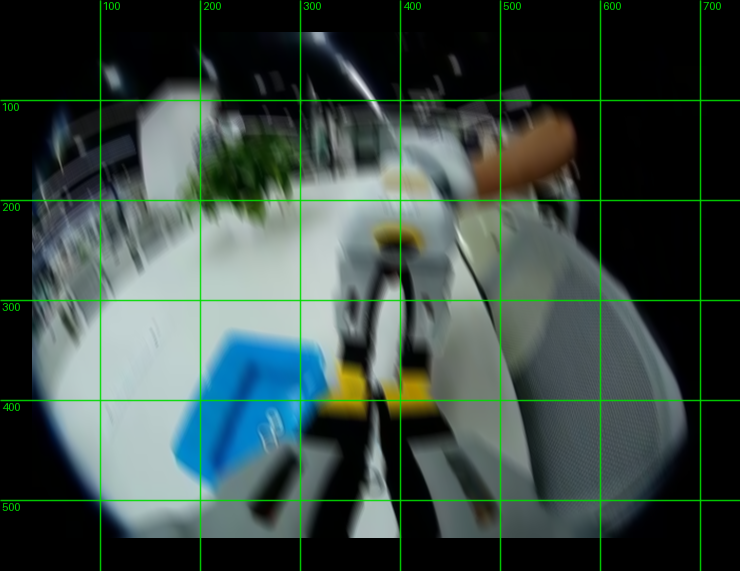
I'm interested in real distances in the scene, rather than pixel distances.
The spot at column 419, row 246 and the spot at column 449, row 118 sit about 262.0 inches from each other.
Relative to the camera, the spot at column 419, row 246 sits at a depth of 4.9 inches.
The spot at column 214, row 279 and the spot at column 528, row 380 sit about 24.3 inches from each other.
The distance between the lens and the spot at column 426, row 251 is 5.3 inches.
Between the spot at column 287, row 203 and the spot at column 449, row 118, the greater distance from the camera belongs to the spot at column 449, row 118.
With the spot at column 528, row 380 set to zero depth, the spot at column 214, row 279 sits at 7.7 inches.
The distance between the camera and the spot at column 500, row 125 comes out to 170.8 inches.
